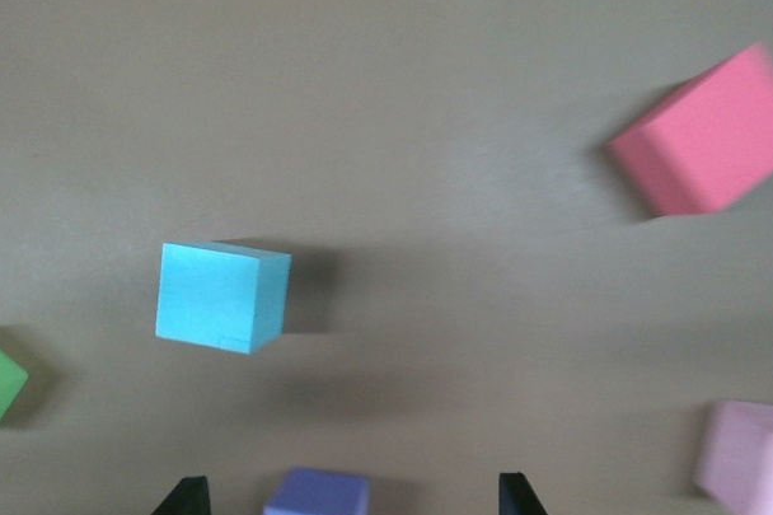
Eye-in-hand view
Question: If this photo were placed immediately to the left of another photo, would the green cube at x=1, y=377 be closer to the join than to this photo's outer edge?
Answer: no

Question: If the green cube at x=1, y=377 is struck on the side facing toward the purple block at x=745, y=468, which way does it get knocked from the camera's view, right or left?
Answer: left

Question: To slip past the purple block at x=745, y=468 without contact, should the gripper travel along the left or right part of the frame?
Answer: left

